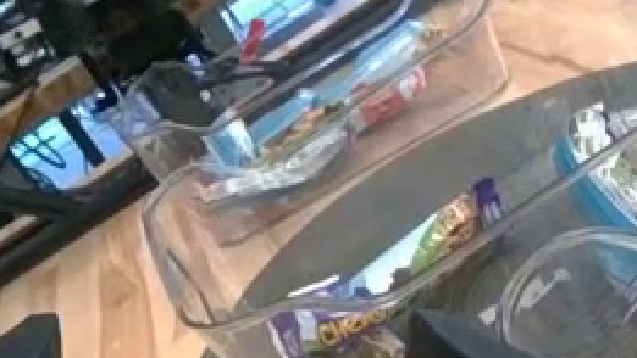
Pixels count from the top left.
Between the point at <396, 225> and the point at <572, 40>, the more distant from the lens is the point at <572, 40>.
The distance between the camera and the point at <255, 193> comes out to 55.0 cm.
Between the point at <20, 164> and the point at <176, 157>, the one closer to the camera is the point at <176, 157>.
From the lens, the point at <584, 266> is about 32.6 cm away.
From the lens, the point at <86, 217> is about 73.9 cm away.
